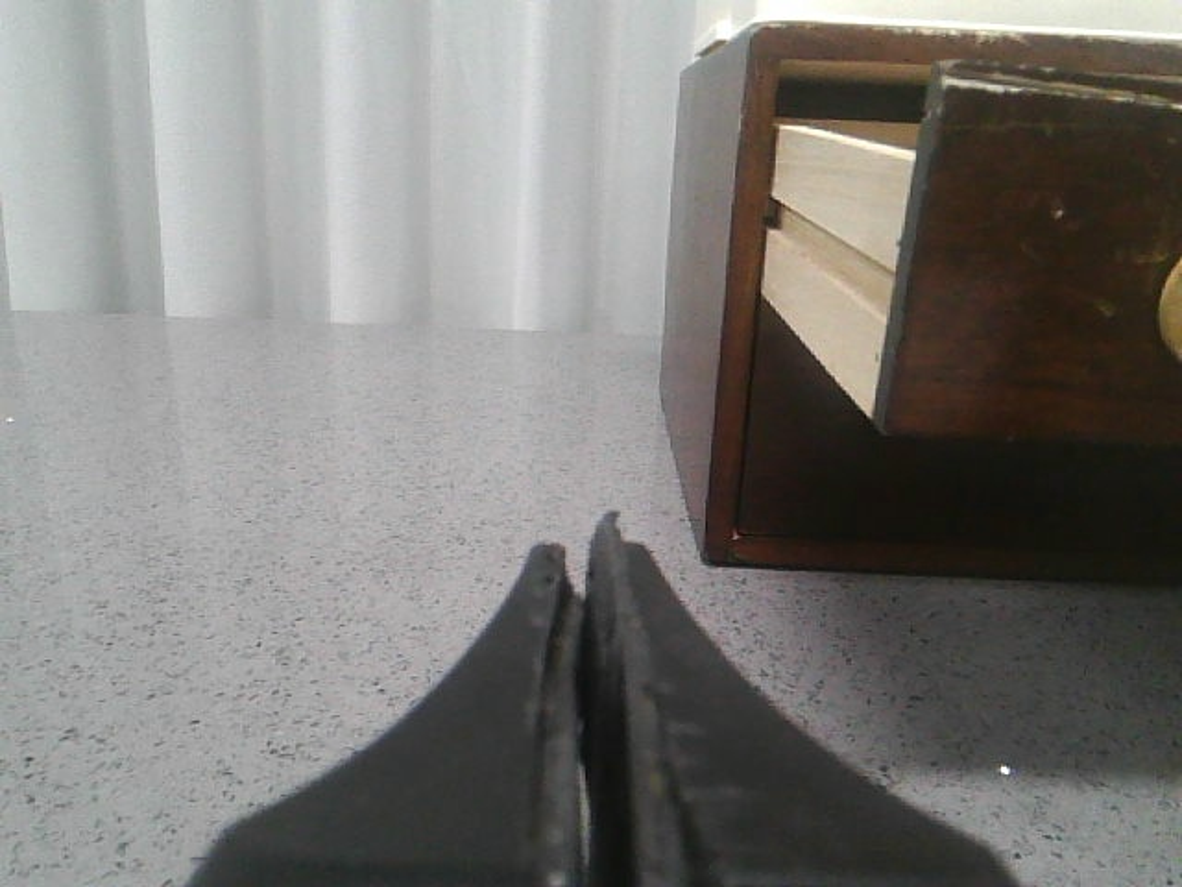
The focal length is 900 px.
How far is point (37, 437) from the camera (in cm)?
49.4
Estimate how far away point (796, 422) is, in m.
0.36
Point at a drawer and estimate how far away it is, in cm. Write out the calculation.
Position in the image: (970, 263)
Edges: (970, 436), (979, 63)
Apparent span = √((979 − 970)² + (436 − 63)²) = 373 px
Real span ≈ 7.8 cm
Depth = focal length × real span / apparent span = 900 × 7.8 / 373 = 18.8 cm
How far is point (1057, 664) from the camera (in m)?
0.32
